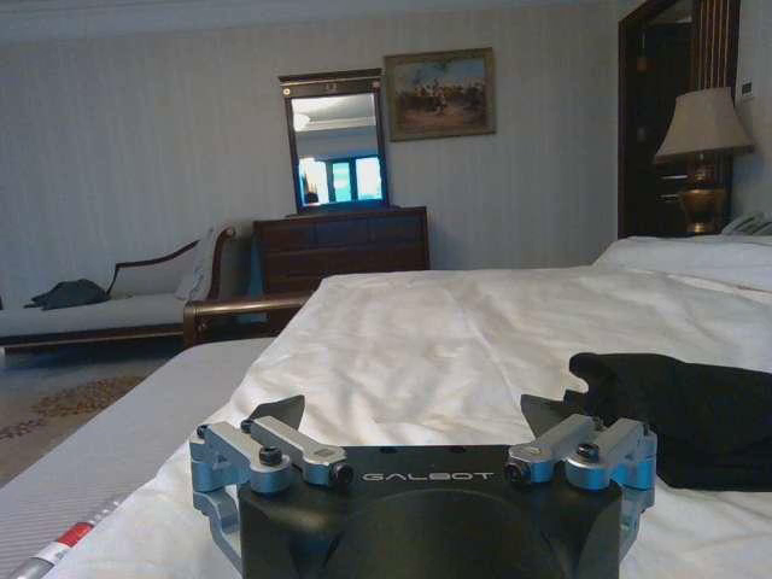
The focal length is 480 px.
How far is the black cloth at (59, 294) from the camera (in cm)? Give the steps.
Real size ≈ 48.9 cm
Opposite edges: (32, 299), (101, 289)
Size in pixels = √((101 − 32)² + (299 − 289)²) = 70 px
Distance = focal length × real size / size in pixels = 480 × 48.9 / 70 = 335.3 cm
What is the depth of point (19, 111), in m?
3.450
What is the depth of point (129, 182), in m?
3.559
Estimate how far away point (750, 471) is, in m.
0.378
